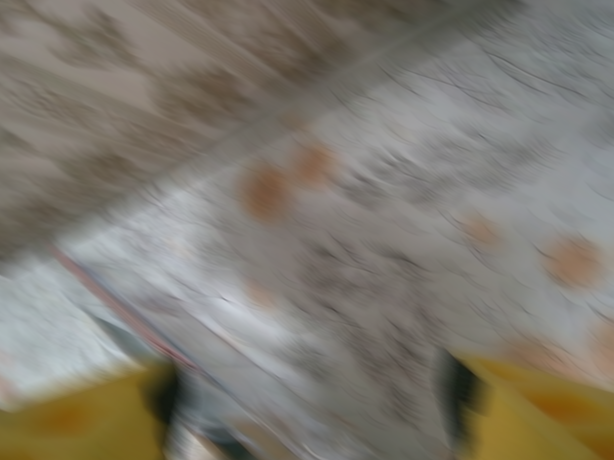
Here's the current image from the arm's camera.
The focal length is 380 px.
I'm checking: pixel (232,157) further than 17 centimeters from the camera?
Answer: yes
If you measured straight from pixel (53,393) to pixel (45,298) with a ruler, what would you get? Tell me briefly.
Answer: Straight line: 42.8 centimeters.
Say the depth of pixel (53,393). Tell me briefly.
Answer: I'd say 7.1 centimeters.
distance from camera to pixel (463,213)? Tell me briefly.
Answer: Around 18.0 centimeters.
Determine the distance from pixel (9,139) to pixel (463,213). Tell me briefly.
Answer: About 31.4 centimeters.
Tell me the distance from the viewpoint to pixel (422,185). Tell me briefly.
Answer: Somewhere near 19.2 centimeters.
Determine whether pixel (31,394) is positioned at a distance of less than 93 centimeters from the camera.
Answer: yes
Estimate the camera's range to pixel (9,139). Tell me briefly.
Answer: Maybe 27.2 centimeters.
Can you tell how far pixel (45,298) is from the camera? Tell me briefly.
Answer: It's about 41.7 centimeters away.
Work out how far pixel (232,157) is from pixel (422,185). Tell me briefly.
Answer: Straight line: 14.2 centimeters.
